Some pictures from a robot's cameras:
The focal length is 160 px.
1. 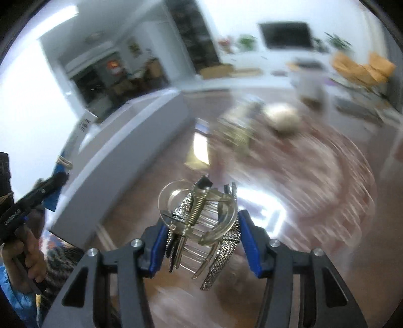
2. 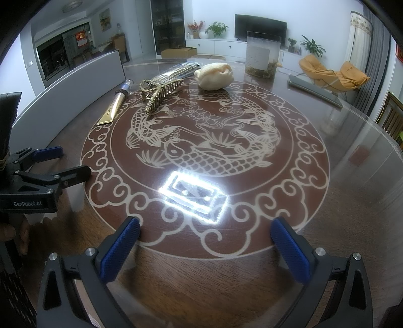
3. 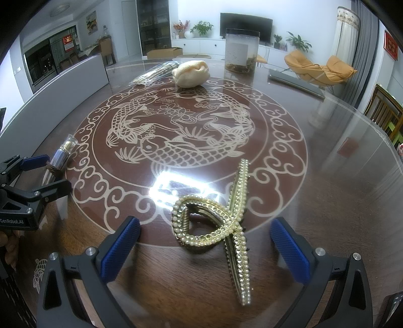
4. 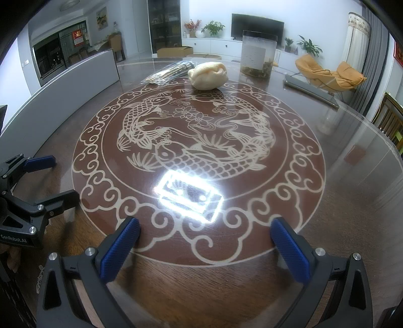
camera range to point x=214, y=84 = 0.207 m
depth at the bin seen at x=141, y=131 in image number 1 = 0.349 m
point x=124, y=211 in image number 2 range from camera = 0.112 m
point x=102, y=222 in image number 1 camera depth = 0.271 m
